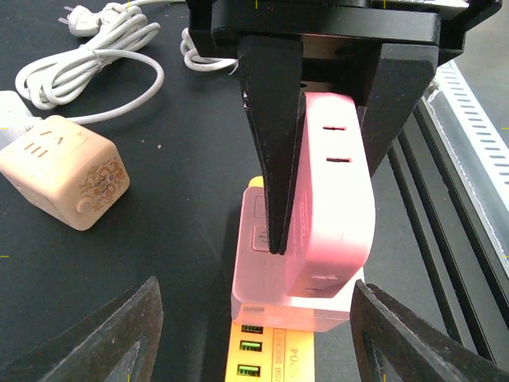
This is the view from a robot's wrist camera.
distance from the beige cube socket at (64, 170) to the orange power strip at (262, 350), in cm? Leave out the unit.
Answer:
16.6
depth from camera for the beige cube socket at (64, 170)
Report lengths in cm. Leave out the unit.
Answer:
20.2
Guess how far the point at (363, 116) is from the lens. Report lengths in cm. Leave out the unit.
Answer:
10.2
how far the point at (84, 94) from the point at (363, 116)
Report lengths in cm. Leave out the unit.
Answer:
32.3
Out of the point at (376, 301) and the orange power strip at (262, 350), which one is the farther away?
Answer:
orange power strip at (262, 350)
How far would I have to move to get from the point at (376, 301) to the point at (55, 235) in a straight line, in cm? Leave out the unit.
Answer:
24.1
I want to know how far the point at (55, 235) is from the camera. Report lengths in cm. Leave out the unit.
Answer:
23.6
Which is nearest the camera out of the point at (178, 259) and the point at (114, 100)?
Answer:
point at (178, 259)
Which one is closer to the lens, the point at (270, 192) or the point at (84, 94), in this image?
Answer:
point at (270, 192)
